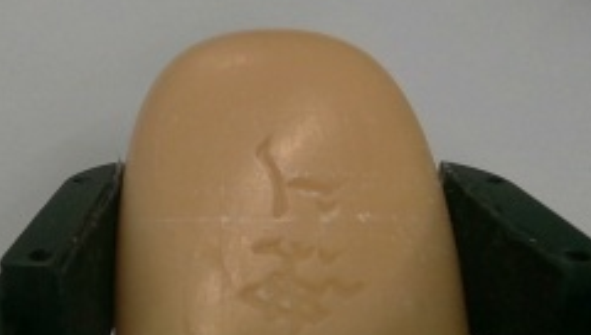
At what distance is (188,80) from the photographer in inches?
3.37

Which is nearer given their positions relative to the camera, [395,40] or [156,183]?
[156,183]

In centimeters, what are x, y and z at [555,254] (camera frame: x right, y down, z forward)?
(3.2, 1.1, 7.2)

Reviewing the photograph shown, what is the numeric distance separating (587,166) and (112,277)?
17.0 centimetres

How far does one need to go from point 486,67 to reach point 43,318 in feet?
0.624

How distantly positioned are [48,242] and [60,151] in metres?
0.119

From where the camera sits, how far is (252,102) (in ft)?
0.269

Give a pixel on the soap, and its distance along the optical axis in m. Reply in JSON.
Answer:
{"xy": [291, 245], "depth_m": 0.072}

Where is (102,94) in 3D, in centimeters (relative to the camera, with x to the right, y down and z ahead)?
(-7.1, -2.7, 18.9)

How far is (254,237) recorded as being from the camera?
72 millimetres

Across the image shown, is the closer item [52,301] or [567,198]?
[52,301]

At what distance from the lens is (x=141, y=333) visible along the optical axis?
70 mm

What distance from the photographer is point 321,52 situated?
0.296 ft

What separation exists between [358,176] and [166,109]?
0.032 m

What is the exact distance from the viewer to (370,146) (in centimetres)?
8.2

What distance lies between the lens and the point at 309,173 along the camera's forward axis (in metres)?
0.077

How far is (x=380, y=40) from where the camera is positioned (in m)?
0.215

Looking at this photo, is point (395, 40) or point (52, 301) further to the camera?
point (395, 40)
